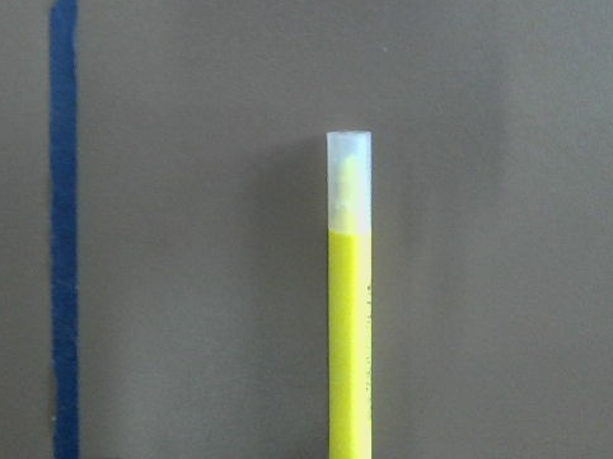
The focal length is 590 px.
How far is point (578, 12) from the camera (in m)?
0.21
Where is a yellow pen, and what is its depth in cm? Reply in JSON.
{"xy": [349, 242], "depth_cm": 21.5}
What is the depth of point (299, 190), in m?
0.22
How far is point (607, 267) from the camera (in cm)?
22.6
